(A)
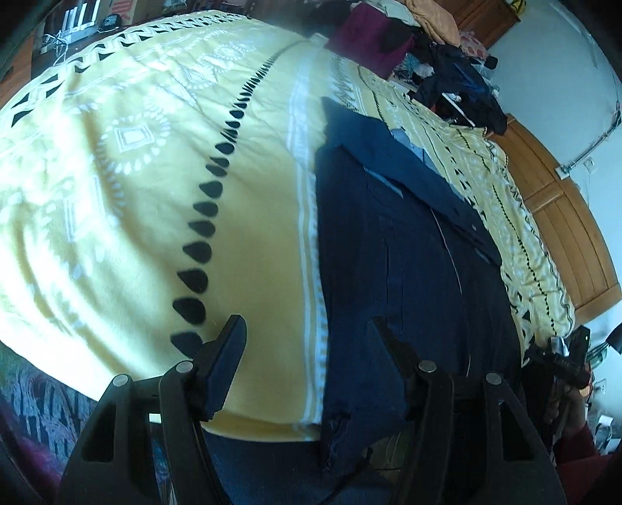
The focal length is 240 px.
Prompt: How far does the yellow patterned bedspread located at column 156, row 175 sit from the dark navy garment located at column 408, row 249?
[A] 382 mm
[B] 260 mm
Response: B

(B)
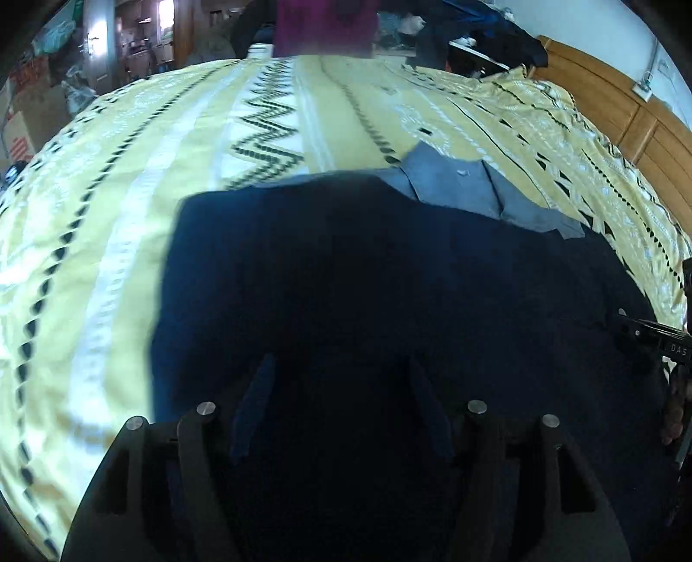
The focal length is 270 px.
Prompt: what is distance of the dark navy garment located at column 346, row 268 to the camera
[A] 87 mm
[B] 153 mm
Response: B

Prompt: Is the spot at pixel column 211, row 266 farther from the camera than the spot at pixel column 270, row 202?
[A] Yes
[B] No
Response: B

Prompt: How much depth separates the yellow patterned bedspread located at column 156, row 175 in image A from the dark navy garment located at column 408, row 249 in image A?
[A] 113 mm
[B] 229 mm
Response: A

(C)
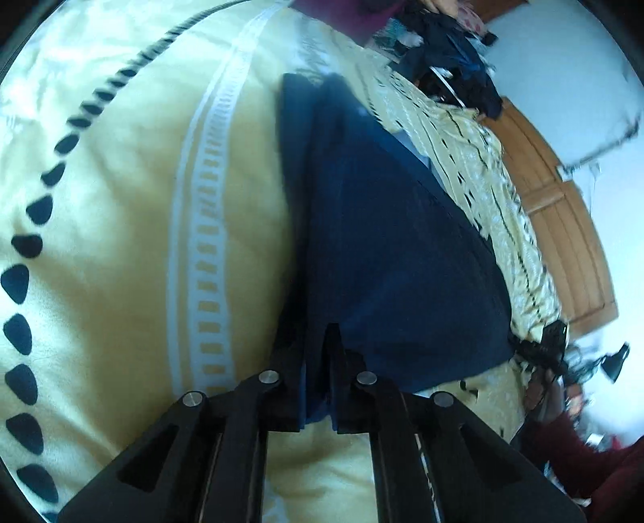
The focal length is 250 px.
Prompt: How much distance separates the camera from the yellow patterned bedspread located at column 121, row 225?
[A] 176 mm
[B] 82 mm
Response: B

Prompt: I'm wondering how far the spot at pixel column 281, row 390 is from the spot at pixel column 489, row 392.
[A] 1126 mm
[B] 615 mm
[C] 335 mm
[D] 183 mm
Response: C

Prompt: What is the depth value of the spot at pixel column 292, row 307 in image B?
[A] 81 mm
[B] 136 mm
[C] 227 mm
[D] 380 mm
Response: B

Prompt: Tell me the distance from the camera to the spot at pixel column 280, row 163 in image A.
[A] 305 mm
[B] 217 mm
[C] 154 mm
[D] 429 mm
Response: B

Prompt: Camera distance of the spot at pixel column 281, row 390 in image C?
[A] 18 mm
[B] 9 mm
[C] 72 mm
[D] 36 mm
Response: C

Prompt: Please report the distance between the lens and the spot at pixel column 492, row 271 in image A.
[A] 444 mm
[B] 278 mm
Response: A

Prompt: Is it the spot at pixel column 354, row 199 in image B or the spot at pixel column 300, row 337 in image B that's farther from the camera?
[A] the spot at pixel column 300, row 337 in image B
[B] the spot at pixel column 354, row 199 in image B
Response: B

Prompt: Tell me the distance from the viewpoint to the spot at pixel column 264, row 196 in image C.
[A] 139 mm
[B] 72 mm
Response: A

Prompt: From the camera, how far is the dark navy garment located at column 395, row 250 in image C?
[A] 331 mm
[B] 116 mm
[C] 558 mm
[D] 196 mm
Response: D

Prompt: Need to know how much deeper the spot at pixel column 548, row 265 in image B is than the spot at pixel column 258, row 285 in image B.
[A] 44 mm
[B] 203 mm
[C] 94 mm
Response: A

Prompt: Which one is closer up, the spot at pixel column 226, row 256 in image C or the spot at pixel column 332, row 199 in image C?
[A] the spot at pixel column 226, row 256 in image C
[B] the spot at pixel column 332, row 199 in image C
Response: A

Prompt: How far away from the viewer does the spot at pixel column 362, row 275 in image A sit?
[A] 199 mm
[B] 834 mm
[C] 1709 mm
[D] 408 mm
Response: A

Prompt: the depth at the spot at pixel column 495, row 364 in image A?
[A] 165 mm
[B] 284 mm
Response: B

